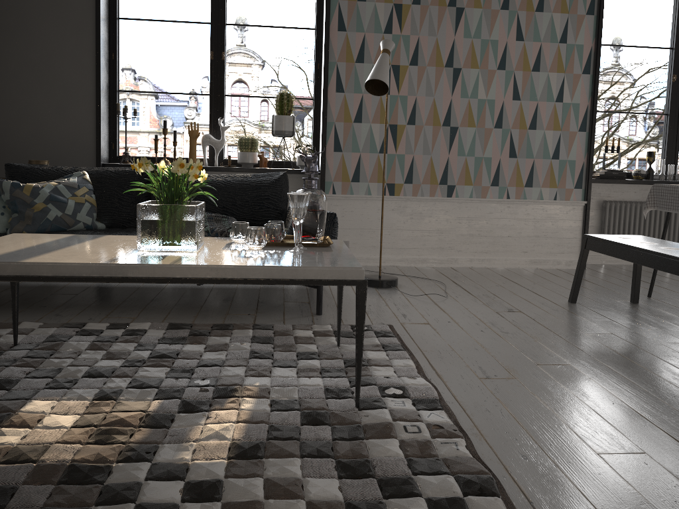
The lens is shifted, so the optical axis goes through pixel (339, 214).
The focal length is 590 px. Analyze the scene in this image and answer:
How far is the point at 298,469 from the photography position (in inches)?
62.4

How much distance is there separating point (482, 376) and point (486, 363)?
0.58ft

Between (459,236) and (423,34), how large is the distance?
1728 mm

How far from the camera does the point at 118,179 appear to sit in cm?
366

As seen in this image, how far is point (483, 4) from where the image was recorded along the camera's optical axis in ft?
16.0

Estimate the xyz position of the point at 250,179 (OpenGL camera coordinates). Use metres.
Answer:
(-0.57, 0.22, -3.77)

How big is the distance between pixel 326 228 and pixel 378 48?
217 centimetres

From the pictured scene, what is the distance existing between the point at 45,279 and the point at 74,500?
722 mm

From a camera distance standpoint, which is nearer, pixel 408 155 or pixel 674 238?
pixel 408 155

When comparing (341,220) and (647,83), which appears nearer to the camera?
(341,220)

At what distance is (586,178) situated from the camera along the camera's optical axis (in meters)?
5.08

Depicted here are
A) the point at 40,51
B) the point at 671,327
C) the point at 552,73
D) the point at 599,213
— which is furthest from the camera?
the point at 599,213

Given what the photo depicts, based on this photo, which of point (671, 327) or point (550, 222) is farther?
point (550, 222)

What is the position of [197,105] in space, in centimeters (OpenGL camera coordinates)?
(-838, 644, -3474)

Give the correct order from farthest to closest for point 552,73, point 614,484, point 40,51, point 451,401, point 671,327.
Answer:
point 552,73
point 40,51
point 671,327
point 451,401
point 614,484

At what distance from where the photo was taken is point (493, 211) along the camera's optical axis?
5.04 m

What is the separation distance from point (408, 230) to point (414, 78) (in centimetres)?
128

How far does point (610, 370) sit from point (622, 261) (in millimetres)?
3310

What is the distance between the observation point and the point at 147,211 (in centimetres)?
214

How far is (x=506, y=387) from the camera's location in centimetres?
230

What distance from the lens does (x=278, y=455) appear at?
1.66m

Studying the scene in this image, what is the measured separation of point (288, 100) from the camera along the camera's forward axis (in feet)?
15.7

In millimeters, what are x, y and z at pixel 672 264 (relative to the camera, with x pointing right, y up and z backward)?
(1634, -247, -2882)
